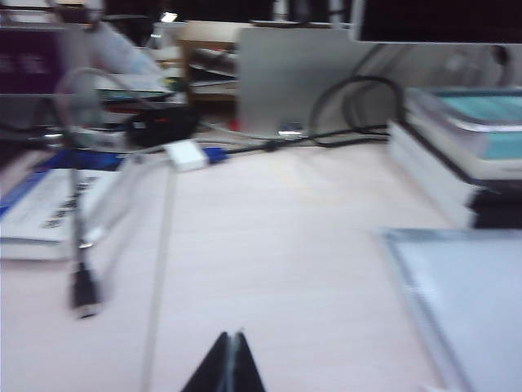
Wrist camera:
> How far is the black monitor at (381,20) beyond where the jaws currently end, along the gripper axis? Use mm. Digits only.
345
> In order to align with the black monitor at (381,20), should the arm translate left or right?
right
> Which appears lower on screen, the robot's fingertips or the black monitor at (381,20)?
the robot's fingertips
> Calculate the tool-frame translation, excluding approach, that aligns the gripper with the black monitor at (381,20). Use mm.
right by 118, then up by 53
